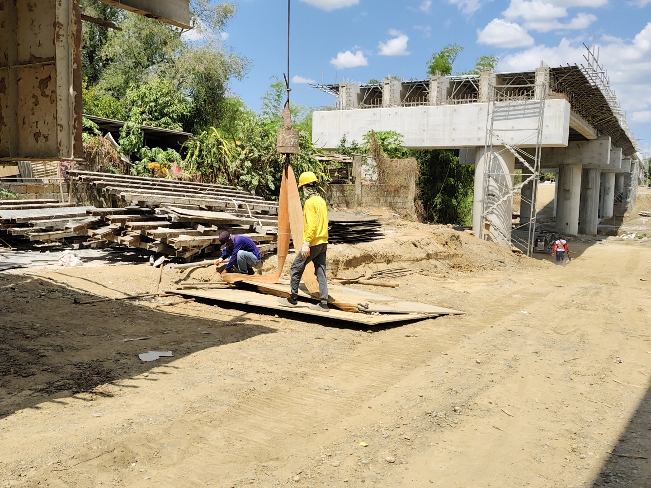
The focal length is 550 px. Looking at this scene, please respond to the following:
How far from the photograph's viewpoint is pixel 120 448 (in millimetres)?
3844

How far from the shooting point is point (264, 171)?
1850 centimetres

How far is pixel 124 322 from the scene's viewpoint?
24.4ft

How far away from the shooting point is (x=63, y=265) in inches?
406

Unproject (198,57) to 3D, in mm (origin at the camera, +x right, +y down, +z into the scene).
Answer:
(-6660, -9773, 28244)

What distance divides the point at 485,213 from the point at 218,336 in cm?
1724

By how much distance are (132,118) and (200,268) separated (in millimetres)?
14921

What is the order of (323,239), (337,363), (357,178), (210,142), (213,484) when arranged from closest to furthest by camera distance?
(213,484) → (337,363) → (323,239) → (210,142) → (357,178)

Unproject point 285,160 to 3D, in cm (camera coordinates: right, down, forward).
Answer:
(-63, -131, 859)

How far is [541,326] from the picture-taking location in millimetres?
8620

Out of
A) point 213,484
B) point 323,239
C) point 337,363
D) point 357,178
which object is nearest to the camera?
point 213,484

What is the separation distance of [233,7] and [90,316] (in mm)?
28156

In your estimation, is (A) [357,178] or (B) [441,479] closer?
(B) [441,479]

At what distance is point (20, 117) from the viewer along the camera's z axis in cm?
555

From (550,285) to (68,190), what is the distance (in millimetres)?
13822

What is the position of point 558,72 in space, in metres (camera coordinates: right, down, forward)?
(9.27, -6.83, 22.44)

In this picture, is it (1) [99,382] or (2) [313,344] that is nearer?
(1) [99,382]

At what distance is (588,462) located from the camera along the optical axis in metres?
4.02

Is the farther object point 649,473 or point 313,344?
point 313,344

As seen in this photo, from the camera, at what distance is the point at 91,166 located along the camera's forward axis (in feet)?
59.7

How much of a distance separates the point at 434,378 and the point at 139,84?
2588cm

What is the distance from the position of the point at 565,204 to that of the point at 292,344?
94.1 feet

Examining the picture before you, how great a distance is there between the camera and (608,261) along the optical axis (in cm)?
2230
